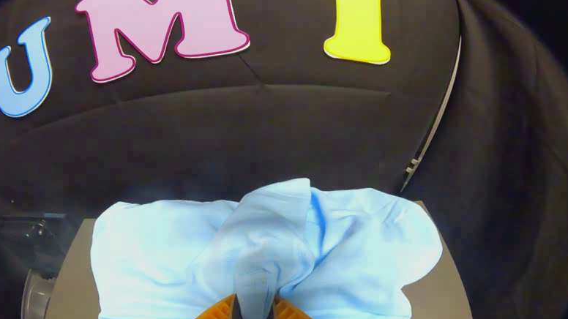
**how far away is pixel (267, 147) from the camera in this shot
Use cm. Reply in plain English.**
About 58.0 cm from the camera.

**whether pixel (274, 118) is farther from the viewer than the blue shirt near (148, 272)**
yes

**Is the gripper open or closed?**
It looks closed on a fold of the cloth.

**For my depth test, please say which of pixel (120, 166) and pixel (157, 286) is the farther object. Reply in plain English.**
Probably pixel (120, 166).

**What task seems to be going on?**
Handling or folding a cloth.

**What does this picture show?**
A light blue cloth lies bunched up on a grey-brown surface at the gripper, in front of a black fabric backdrop with colorful letter shapes on it.

